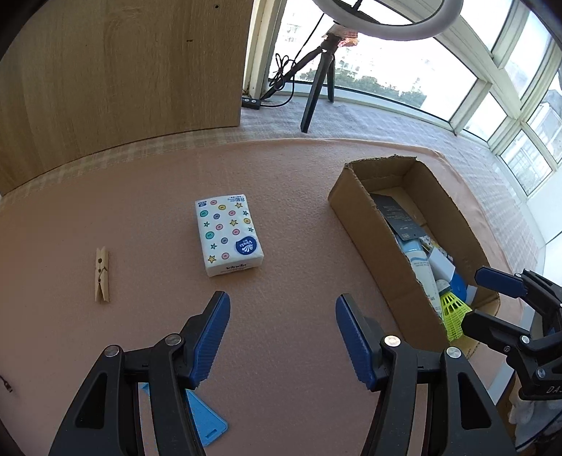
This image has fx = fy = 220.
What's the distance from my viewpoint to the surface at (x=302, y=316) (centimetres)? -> 20.1 centimetres
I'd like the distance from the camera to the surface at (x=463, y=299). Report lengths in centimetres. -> 22.4 centimetres
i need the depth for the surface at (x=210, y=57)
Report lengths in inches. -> 9.4 inches
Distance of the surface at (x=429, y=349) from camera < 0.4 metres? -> yes
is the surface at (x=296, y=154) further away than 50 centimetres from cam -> no
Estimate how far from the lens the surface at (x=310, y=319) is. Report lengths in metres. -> 0.201 metres
